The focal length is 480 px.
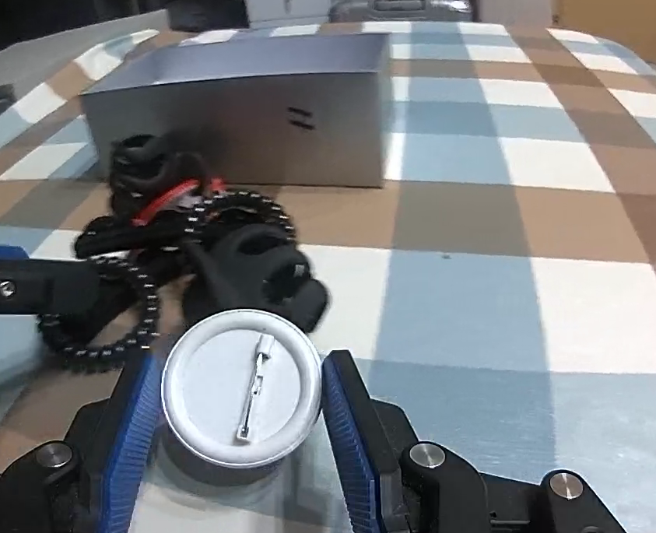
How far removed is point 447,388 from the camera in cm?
15.4

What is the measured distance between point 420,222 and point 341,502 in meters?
0.140

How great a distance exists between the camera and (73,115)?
1.395 ft

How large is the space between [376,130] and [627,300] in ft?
0.474

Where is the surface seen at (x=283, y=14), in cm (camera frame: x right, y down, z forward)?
(-14.0, -95.7, 164.6)

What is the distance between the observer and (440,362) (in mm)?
162

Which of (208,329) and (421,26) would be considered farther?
(421,26)

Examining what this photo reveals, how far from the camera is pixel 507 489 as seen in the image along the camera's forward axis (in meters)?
0.077

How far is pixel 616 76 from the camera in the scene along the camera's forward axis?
390 mm

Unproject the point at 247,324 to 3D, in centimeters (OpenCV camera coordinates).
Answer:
(-2.1, 1.5, 12.3)

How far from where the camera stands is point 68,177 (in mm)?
306

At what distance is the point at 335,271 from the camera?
0.671 ft

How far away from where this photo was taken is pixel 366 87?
0.220m

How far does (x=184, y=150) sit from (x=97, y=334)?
0.419ft

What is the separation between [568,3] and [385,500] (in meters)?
2.385

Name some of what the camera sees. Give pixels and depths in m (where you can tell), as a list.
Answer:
- round white pin badge (240, 387): 0.116 m
- checked cloth (581, 259): 0.197 m
- spiral hair tie (106, 321)

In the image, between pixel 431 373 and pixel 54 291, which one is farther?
pixel 431 373

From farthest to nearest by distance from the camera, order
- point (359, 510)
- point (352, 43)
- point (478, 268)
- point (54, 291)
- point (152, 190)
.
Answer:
point (352, 43) → point (152, 190) → point (478, 268) → point (54, 291) → point (359, 510)
